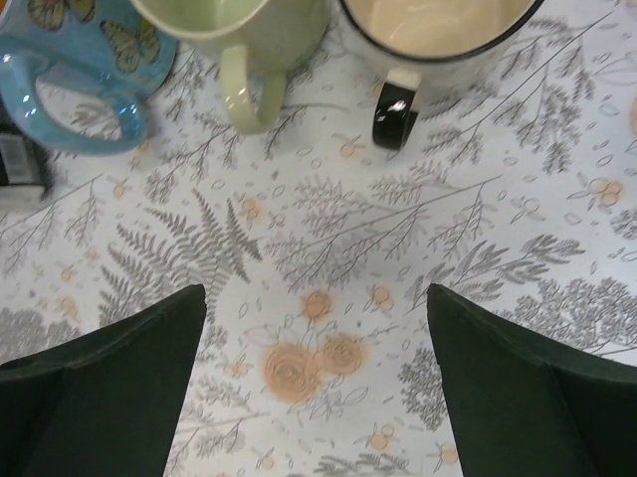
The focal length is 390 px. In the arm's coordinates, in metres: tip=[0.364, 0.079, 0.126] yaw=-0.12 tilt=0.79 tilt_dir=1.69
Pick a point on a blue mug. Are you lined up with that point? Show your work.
Blue mug: pixel (90, 47)
Where the gripper would land if lowered vertically: (358, 253)
Gap right in the image: about -0.132 m
Gap up in the image: about 0.115 m
Image right, in the arm's axes = (cos(yaw), sin(yaw)) = (cos(-0.12), sin(-0.12)) = (0.993, -0.120)
Image up, in the arm's axes = (-sin(yaw), cos(yaw)) = (0.120, 0.993)
Move = gap right * image right + gap up * image up = -0.132 * (0.993, -0.120) + 0.115 * (0.120, 0.993) = (-0.117, 0.130) m
Target = tip + move = (0.364, 0.079) + (-0.117, 0.130) = (0.247, 0.209) m
Length of the move = sqrt((-0.117)^2 + 0.130^2) = 0.175 m
Lined up (within 0.02 m)? 0.175 >= 0.02, so no
